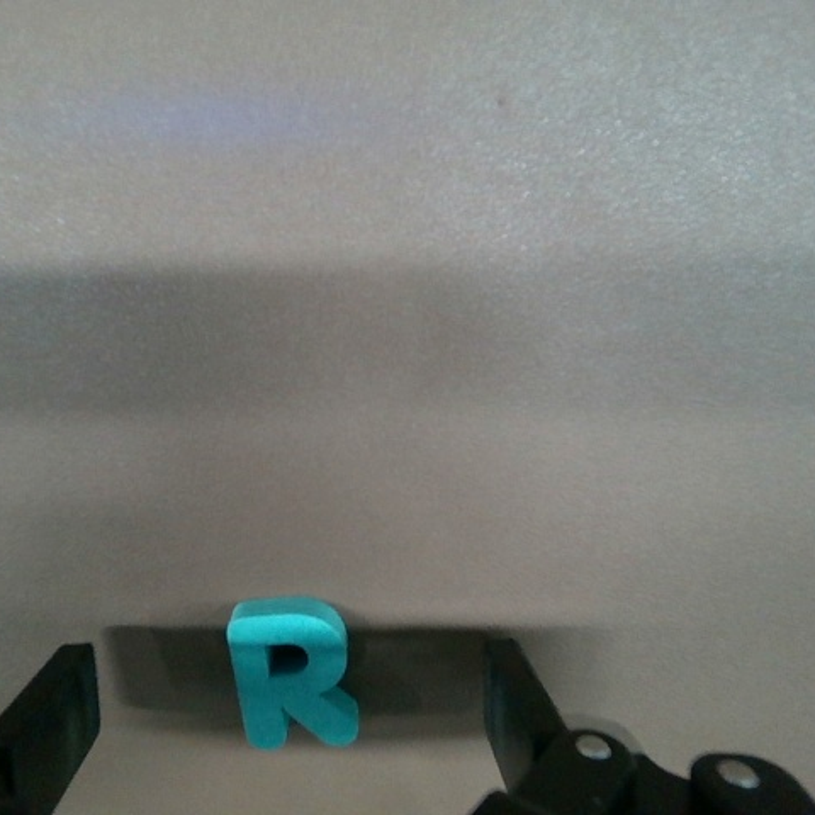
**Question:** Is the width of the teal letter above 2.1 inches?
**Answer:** no

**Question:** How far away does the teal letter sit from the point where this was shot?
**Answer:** approx. 5.5 inches

